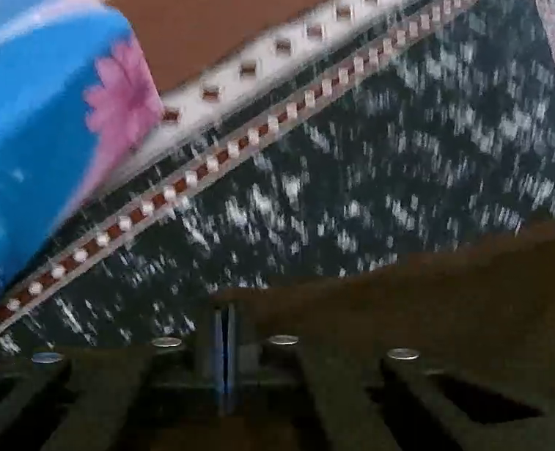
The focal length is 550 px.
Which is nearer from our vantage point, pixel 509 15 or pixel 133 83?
pixel 133 83

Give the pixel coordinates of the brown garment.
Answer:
(527, 268)

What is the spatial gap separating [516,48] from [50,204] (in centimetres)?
24.7

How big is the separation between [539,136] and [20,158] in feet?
0.746

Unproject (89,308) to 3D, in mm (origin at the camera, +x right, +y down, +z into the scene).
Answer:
(-70, 32, 196)

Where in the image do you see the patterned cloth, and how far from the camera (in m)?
(417, 100), 0.248 m

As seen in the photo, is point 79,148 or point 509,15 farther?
point 509,15

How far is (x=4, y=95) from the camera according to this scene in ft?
0.538

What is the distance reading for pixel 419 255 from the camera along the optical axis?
0.688 feet

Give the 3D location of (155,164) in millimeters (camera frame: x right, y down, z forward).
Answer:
(-51, -26, 226)

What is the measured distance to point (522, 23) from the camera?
0.279 meters

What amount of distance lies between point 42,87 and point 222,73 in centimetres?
10.3

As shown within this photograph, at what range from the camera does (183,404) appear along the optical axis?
9.2 cm

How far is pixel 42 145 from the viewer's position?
0.173 m

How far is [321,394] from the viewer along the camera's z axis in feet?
0.271

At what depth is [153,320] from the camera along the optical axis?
0.195 m

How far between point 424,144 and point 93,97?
14.2 centimetres

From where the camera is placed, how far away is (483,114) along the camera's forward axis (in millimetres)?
246
